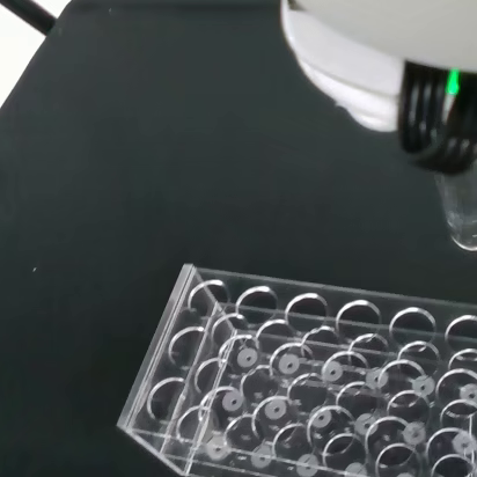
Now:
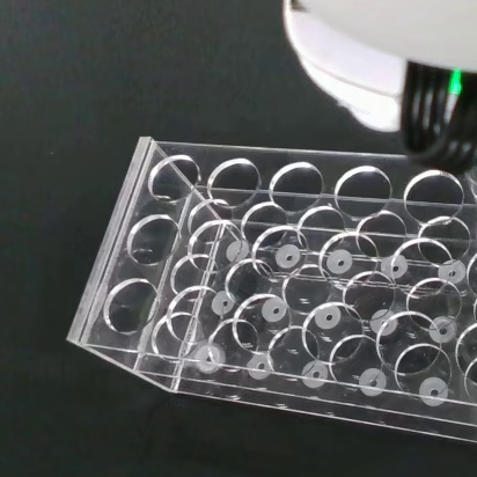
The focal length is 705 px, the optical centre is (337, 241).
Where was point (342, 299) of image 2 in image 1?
[335, 403]
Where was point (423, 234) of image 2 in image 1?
[402, 355]
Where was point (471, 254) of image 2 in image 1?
[440, 373]
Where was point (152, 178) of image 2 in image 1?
[190, 297]
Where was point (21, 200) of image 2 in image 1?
[62, 301]
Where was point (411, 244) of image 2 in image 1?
[394, 364]
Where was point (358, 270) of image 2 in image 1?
[348, 379]
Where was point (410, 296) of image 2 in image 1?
[390, 405]
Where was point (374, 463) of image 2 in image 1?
out of view
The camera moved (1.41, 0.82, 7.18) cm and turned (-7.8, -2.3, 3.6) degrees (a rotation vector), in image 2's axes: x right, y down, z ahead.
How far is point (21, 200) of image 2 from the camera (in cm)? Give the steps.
Same point in image 1: (62, 301)
Lens distortion: small
Corrected for the turn = (62, 301) rotated by (7.8, 2.3, -3.6) degrees = (96, 221)
Disparity in x = 96 - 21 = 75 px
Pixels from centre = 96 - 337 = -241 px
Depth = (focal length · move right - pixels from centre · move ahead) / disparity = (705 · 1.41 - (-241) · 7.18) / 75 = (994.05 - (-1730.38)) / 75 = 2724.43 / 75 = 36.3 cm
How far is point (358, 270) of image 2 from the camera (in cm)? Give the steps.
Same point in image 1: (348, 379)
Lens distortion: small
Corrected for the turn = (348, 379) rotated by (7.8, 2.3, -3.6) degrees = (381, 280)
Disparity in x = 381 - 358 = 23 px
Pixels from centre = 381 - 337 = 44 px
Depth = (focal length · move right - pixels from centre · move ahead) / disparity = (705 · 1.41 - 44 · 7.18) / 23 = (994.05 - 315.92) / 23 = 678.13 / 23 = 29.5 cm
